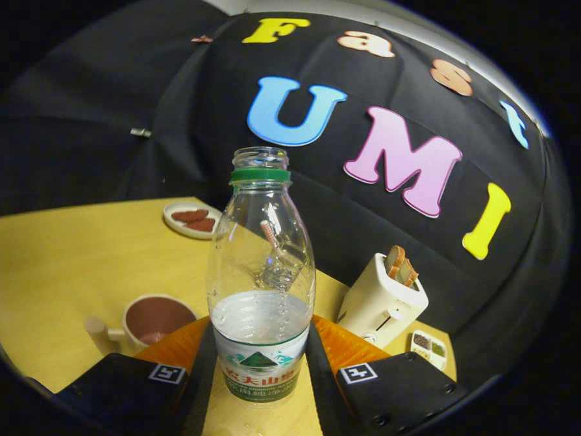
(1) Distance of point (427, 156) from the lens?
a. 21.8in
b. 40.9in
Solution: a.
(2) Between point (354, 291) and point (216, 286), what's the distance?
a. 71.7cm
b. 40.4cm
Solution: b.
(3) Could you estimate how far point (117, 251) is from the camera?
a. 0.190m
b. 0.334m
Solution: b.
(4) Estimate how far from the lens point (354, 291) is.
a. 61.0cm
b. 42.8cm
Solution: b.
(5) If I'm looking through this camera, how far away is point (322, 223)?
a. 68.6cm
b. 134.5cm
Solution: a.
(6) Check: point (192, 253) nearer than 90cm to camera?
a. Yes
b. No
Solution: a.
